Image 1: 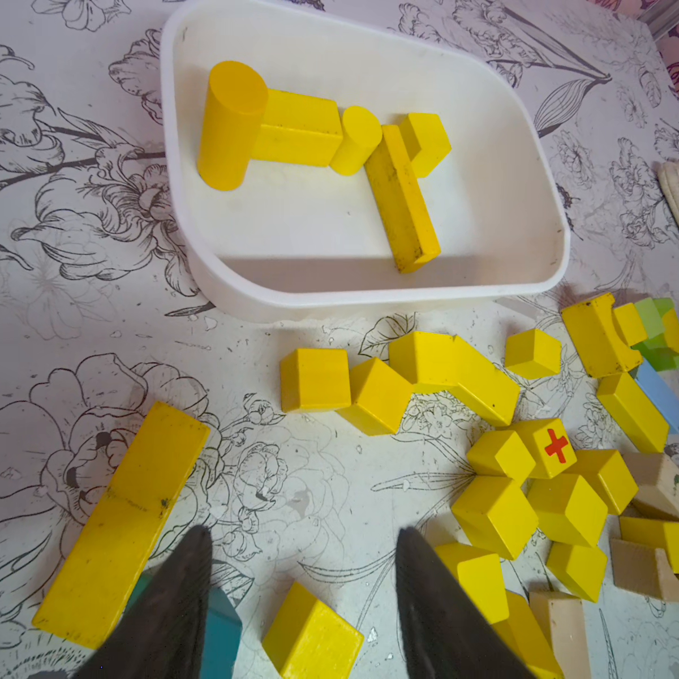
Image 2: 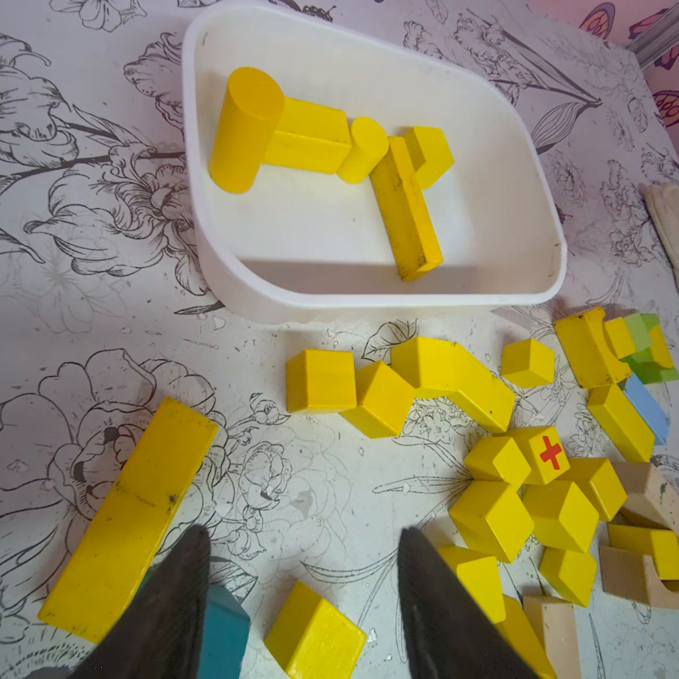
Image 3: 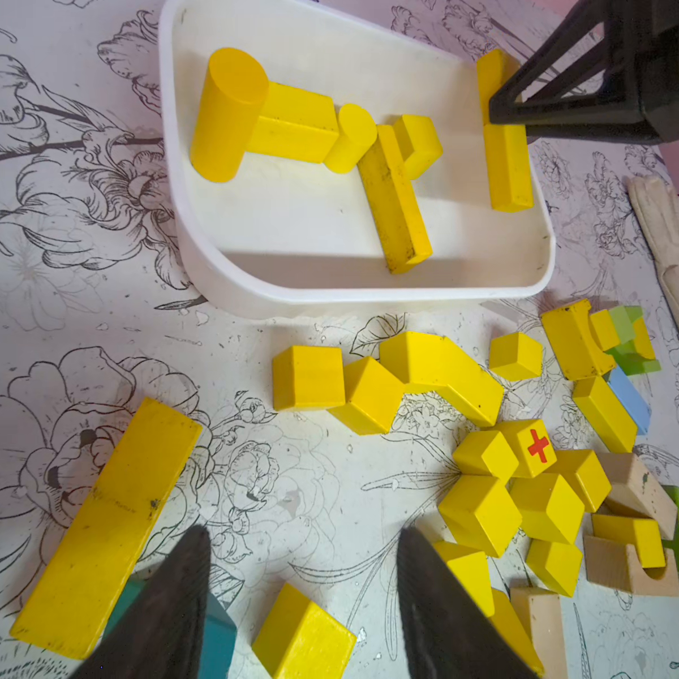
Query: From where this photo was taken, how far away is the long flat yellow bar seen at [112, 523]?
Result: The depth is 15.6 cm.
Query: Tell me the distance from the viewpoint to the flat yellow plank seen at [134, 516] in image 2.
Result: It's roughly 16.4 cm from the lens.
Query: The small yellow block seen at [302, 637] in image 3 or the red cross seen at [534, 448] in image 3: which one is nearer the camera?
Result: The small yellow block is closer.
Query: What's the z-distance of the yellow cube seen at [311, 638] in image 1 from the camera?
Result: 16.5 cm, roughly.
